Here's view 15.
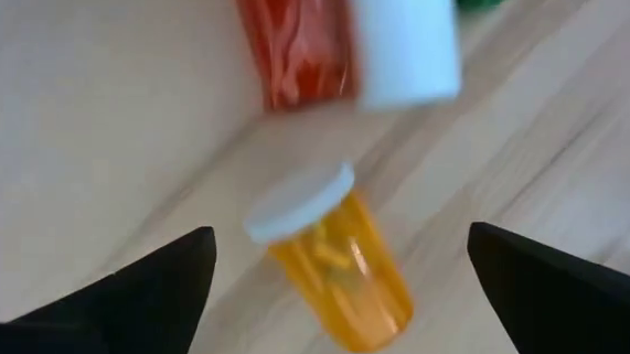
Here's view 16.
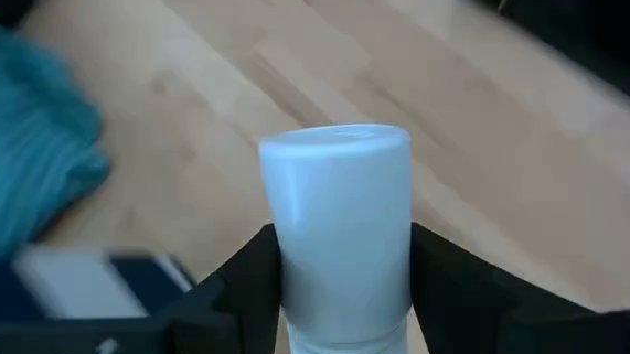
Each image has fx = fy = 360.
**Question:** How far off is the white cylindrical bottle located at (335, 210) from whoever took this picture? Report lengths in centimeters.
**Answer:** Approx. 8 centimeters

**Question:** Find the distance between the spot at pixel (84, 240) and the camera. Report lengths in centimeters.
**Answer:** Approx. 39 centimeters

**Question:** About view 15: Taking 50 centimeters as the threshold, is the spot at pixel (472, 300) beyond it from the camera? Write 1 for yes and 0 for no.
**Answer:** 0

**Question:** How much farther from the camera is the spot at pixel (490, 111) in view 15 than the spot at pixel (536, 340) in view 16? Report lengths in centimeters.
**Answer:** 12 centimeters

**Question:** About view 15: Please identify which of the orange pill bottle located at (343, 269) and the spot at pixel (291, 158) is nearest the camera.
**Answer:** The orange pill bottle located at (343, 269)

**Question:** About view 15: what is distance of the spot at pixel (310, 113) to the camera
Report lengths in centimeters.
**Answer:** Approx. 16 centimeters

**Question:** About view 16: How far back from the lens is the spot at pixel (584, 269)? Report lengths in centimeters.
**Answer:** Approx. 28 centimeters

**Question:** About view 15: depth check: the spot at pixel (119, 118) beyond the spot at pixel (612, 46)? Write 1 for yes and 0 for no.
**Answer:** 0

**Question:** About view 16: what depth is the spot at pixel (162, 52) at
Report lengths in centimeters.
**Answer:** Approx. 39 centimeters

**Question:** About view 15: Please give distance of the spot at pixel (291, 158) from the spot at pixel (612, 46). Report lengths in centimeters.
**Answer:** Approx. 18 centimeters

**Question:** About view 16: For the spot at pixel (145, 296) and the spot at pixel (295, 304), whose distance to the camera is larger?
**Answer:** The spot at pixel (145, 296)

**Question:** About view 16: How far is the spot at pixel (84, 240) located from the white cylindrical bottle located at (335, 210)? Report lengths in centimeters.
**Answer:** Approx. 41 centimeters

